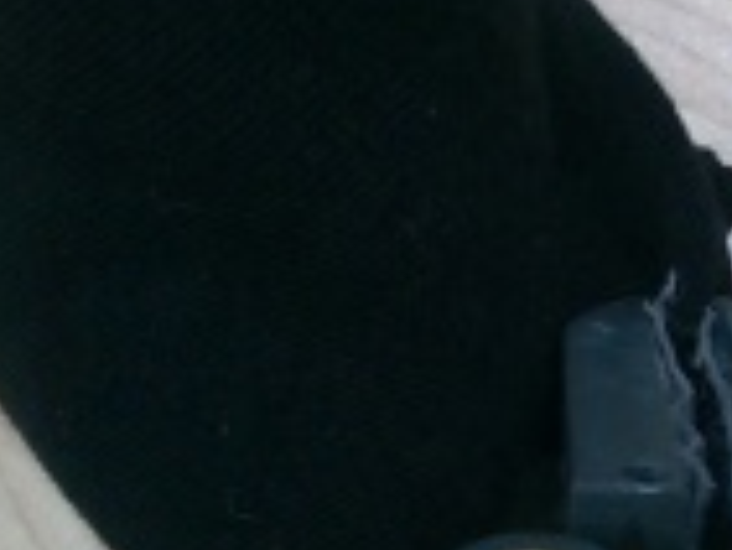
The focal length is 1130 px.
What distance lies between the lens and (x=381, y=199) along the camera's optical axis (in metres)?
0.09

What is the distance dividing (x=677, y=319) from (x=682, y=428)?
18mm

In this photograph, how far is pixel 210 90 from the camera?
0.09 m

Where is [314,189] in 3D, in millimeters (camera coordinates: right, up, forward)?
(-3, 6, 88)

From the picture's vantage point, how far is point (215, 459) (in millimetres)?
91

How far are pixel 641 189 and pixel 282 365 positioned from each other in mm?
34

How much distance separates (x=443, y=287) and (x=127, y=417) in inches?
1.04

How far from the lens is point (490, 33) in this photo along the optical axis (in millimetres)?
87

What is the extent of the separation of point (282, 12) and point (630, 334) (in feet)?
0.12

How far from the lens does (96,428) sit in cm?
9.2

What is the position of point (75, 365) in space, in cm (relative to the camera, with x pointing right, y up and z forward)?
(-2.2, -0.7, 9.1)

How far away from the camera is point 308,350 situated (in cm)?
9.1

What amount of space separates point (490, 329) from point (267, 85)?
26 millimetres

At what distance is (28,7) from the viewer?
0.268 feet

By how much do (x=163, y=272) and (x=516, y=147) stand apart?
0.03m

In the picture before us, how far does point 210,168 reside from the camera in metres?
0.09

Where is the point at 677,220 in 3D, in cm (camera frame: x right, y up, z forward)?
(2.7, 0.5, 9.7)

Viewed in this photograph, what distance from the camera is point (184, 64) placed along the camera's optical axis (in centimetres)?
8.4
